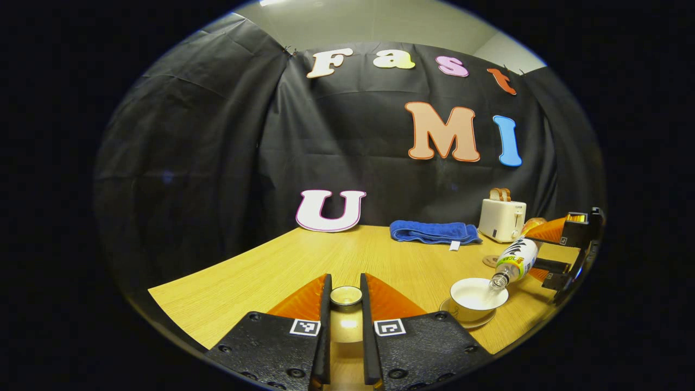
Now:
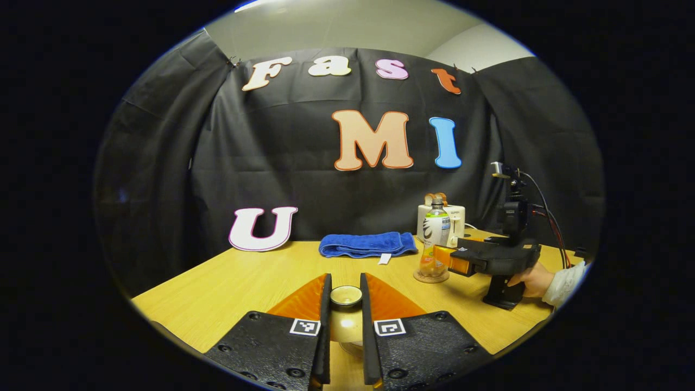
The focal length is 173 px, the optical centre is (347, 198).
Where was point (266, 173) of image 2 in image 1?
[336, 157]
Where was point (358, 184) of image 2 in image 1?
[428, 174]
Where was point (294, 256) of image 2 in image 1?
[363, 239]
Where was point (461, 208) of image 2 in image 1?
[523, 204]
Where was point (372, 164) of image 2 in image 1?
[443, 155]
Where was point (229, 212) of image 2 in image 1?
[297, 192]
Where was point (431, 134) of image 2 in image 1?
[495, 131]
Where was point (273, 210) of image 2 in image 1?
[342, 193]
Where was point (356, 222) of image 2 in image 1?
[423, 211]
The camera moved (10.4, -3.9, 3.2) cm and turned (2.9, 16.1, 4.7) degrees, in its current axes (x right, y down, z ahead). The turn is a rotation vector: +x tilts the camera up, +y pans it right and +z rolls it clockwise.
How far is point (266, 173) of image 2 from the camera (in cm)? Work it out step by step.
Same point in image 1: (336, 157)
Lens distortion: too large to triangulate
Depth by eye ≈ 83.1 cm
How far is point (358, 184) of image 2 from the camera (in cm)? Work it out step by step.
Same point in image 1: (428, 174)
Lens distortion: too large to triangulate
Depth by eye ≈ 81.8 cm
